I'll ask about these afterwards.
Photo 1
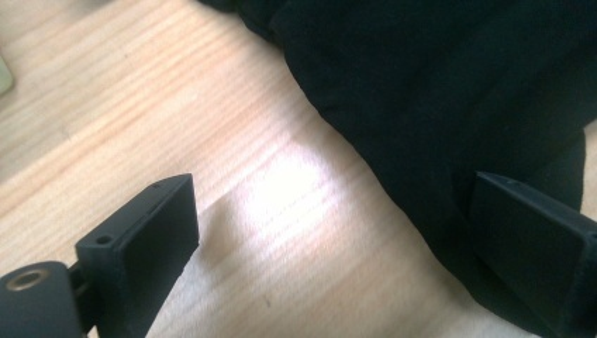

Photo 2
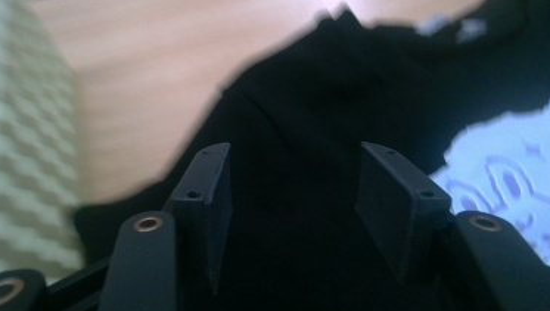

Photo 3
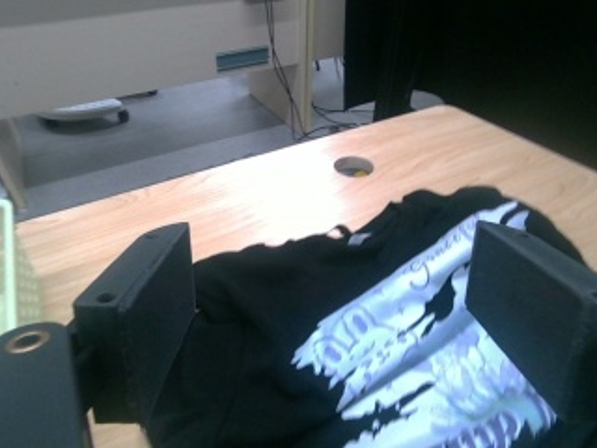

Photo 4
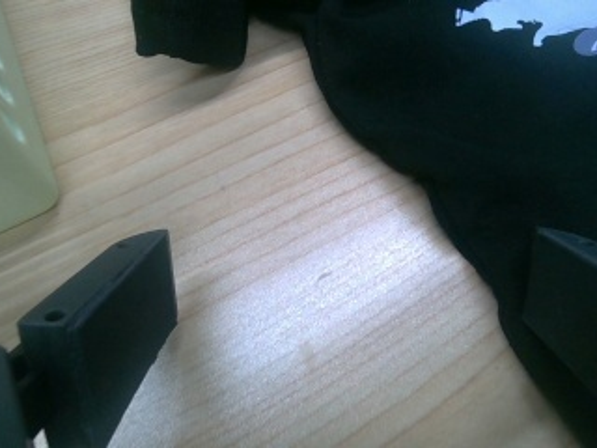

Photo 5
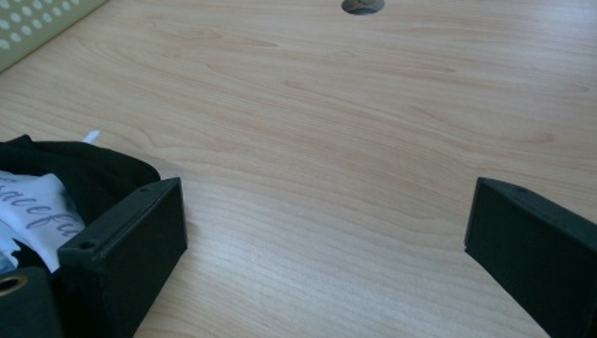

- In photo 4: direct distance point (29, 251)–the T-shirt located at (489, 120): 133 millimetres
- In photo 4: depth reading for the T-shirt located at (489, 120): 109 millimetres
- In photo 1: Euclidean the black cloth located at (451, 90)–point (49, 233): 152 millimetres
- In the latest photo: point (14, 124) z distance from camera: 294 millimetres
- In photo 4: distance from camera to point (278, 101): 136 millimetres
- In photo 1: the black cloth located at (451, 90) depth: 103 millimetres
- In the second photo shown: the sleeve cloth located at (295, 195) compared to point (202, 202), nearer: Point (202, 202)
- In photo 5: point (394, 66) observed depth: 281 millimetres
